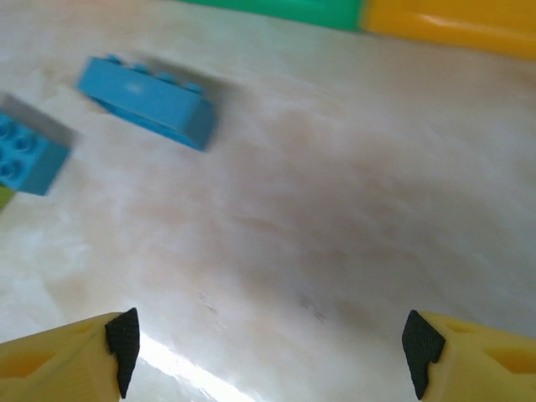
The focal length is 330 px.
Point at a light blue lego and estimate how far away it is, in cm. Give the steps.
Pixel: (32, 159)
Edge pixels: (5, 185), (35, 132)
Size in the image = sqrt((35 - 5)^2 + (185 - 132)^2) = 61 px
Real size: about 3.3 cm
Depth = focal length * real size / size in the image = 330 * 3.3 / 61 = 17.9 cm
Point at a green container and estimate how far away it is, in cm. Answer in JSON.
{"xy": [339, 14], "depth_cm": 14.2}
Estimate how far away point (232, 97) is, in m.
0.181
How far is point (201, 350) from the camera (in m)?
0.164
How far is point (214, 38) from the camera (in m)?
0.188
